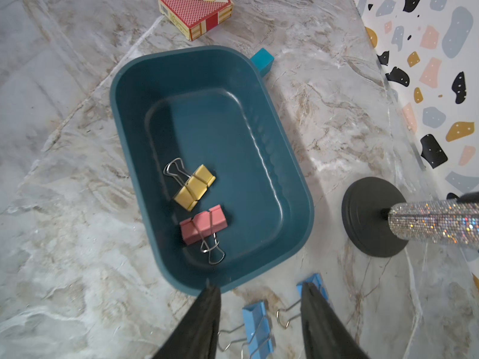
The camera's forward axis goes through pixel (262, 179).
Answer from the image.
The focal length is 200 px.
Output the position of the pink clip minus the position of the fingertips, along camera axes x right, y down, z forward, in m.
[-0.060, -0.002, 0.142]
